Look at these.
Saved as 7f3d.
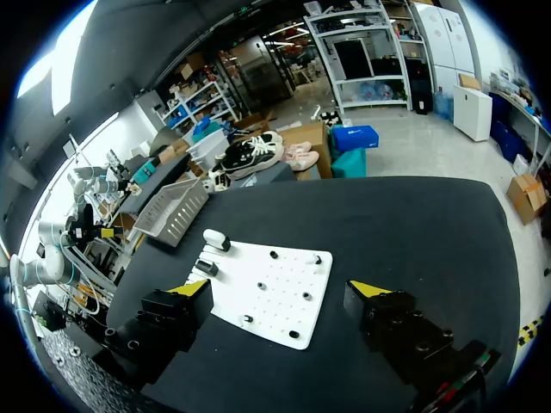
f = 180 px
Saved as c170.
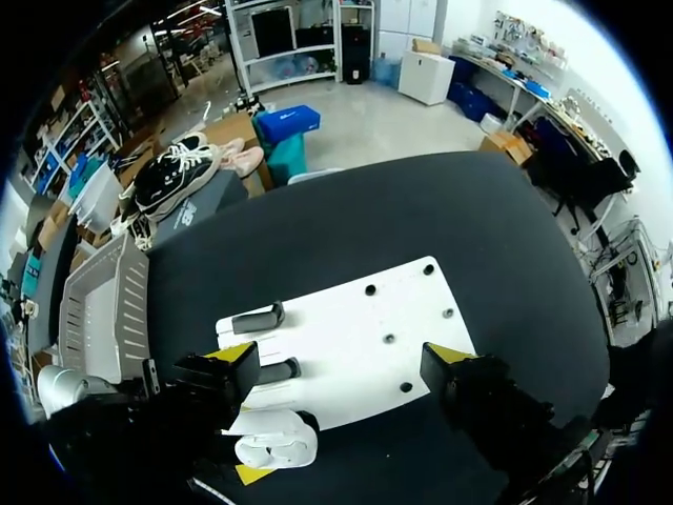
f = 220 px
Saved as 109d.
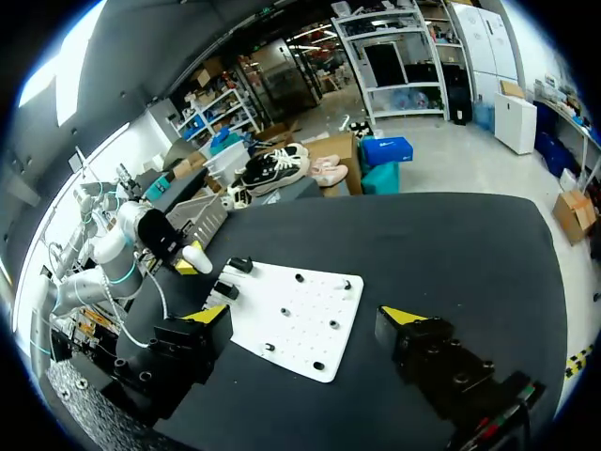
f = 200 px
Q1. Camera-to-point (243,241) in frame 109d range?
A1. 1.5 feet

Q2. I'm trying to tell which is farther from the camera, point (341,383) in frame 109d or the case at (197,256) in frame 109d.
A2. The case at (197,256) in frame 109d

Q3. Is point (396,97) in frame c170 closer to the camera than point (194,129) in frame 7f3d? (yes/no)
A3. Yes

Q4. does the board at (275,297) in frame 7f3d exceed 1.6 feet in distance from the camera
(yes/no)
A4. No

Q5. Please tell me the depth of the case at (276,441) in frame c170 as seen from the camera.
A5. 0.3 feet

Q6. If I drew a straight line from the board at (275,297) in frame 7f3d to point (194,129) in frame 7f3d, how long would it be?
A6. 9.5 feet

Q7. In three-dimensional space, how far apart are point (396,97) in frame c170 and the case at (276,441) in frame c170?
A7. 9.4 feet

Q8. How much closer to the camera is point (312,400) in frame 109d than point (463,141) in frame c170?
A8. 4.7 feet

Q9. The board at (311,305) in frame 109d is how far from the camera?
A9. 0.9 feet

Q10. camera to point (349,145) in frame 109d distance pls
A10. 3.6 feet

